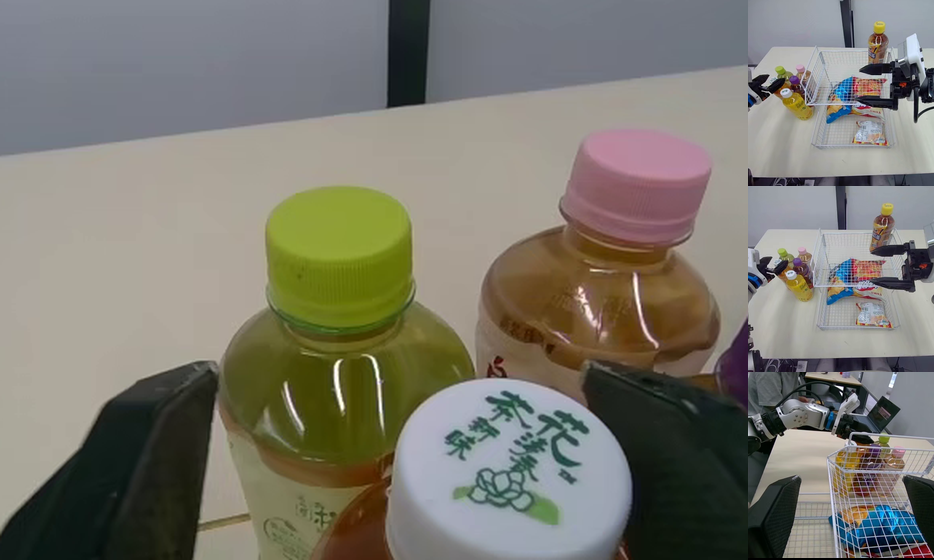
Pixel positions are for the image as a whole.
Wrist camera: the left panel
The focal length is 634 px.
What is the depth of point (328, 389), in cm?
13.1
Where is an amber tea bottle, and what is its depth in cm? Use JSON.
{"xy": [507, 490], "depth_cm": 7.0}
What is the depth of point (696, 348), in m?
0.153
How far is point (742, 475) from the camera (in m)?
0.066
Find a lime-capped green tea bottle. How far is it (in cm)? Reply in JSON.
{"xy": [335, 337], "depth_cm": 12.8}
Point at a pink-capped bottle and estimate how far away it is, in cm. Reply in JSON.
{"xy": [618, 259], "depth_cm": 15.4}
